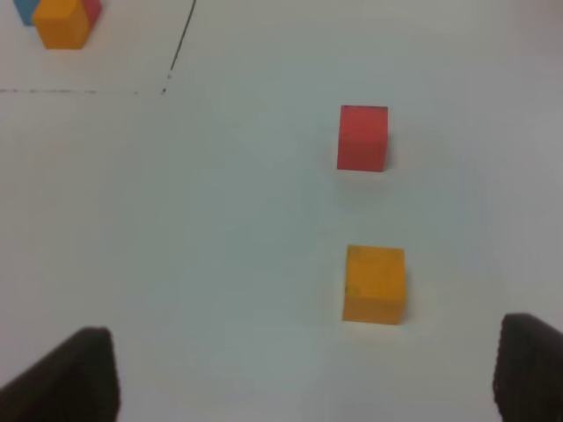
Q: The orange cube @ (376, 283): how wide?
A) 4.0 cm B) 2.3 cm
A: A)
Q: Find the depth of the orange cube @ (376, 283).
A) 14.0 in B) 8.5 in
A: A)
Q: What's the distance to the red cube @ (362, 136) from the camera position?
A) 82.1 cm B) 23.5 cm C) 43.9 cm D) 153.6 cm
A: C)
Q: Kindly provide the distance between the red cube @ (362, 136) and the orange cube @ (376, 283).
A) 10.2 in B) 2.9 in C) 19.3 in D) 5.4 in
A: D)
